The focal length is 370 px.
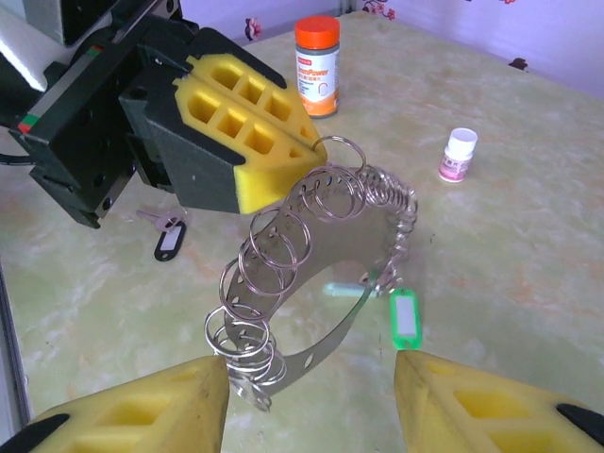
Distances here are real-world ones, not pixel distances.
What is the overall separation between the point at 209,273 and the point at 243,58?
0.700 feet

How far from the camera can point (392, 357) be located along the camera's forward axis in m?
0.267

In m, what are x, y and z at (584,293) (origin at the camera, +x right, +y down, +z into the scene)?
(0.228, 0.054, 0.296)

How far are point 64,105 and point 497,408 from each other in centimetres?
14.8

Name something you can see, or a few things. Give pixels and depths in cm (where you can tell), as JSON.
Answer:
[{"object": "orange-capped bottle", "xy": [316, 66], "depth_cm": 42.7}, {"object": "keyring", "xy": [326, 338]}, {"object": "green key", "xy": [405, 316], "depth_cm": 26.9}, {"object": "small white bottle", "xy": [459, 153], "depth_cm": 36.3}, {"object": "black key", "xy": [168, 240], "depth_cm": 34.7}]

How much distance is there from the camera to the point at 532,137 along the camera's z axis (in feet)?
1.443

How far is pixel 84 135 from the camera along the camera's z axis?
125 millimetres

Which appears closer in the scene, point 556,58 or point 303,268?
point 303,268

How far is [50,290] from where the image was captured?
31.6 centimetres

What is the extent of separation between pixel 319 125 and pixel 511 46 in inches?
14.45

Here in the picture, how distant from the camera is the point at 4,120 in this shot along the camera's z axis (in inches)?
5.95

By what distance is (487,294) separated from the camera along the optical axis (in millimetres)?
298

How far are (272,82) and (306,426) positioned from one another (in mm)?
209

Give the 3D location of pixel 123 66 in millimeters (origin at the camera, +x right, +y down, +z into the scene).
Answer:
(-66, -58, 132)

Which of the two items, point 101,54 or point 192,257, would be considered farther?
point 192,257

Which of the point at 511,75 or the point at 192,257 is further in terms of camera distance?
the point at 511,75

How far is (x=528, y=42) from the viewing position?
1.834 ft

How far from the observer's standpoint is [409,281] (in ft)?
1.016
